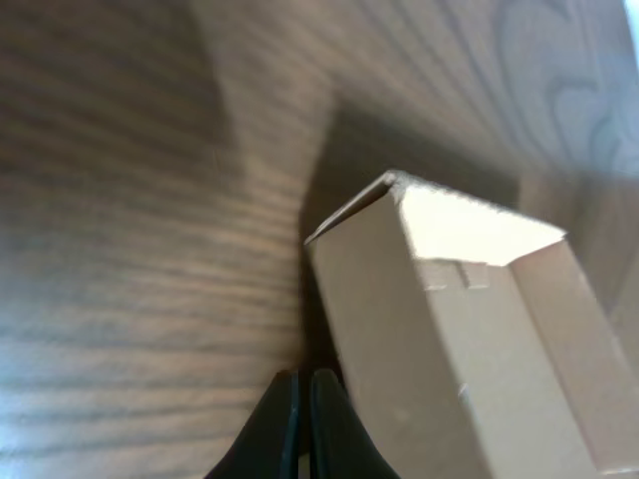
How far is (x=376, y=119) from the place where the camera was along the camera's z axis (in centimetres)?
17.4

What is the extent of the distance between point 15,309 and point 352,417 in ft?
0.272

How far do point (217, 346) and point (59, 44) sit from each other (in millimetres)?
100

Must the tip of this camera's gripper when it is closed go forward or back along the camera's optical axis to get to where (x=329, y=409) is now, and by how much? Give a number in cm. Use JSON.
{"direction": "back", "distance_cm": 2.2}

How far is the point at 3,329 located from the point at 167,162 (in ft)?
0.185

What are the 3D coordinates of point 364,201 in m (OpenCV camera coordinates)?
(0.014, -0.012, 0.142)

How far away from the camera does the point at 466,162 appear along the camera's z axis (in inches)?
9.48

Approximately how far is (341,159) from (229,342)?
0.080 m

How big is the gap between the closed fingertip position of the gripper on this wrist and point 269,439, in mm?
33

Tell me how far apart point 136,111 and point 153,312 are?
5.7 cm

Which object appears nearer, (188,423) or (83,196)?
(83,196)

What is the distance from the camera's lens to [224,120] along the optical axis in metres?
0.125

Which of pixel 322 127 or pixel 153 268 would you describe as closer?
pixel 153 268

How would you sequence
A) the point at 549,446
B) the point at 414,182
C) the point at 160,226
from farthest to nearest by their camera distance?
1. the point at 549,446
2. the point at 414,182
3. the point at 160,226

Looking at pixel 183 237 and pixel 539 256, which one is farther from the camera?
pixel 539 256

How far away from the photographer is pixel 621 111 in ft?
1.452

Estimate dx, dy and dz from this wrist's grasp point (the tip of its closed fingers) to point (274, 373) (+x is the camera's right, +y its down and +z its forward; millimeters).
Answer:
(-13, 20, 79)

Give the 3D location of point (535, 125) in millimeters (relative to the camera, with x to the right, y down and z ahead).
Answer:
(145, -76, 295)

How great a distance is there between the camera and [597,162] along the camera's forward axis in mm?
438

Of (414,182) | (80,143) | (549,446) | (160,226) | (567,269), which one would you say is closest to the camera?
(80,143)

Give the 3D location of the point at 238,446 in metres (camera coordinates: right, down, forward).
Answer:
(-0.012, 0.030, 0.061)

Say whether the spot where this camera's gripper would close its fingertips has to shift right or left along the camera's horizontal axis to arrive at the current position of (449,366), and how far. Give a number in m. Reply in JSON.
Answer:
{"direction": "right", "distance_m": 0.041}

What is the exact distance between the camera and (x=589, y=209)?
0.470 m

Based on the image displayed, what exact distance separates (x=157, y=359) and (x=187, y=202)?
1.98 inches

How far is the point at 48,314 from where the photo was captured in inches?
4.11

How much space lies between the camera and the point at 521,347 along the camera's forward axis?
9.86 inches

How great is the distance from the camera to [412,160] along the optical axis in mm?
201
